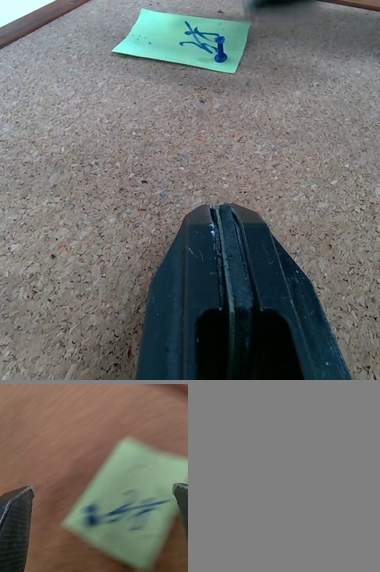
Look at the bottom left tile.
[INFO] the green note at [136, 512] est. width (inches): 2.1
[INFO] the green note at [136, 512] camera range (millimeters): 130
